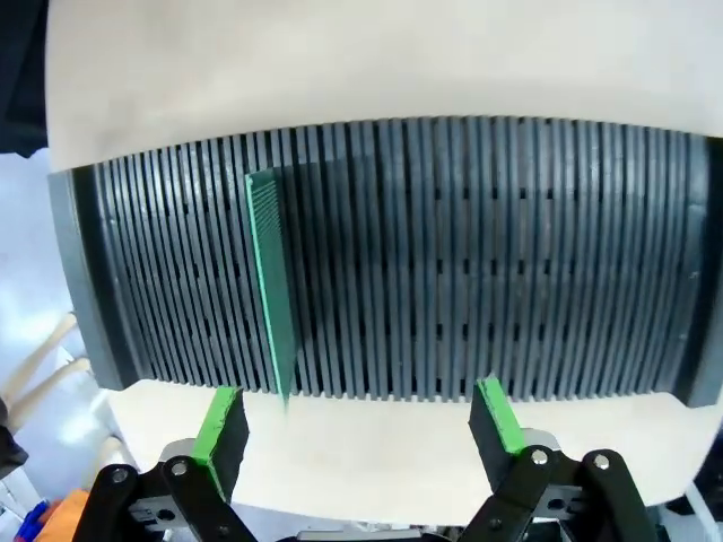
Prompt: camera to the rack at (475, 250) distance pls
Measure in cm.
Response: The camera is 22.4 cm from the rack at (475, 250).

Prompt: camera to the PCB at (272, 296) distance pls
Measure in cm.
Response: The camera is 20.9 cm from the PCB at (272, 296).

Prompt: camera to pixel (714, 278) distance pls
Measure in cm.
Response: The camera is 18.5 cm from pixel (714, 278).

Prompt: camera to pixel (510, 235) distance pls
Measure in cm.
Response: The camera is 21.9 cm from pixel (510, 235).

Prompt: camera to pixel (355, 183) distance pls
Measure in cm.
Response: The camera is 22.6 cm from pixel (355, 183).

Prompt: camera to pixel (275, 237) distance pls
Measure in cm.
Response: The camera is 22.2 cm from pixel (275, 237).

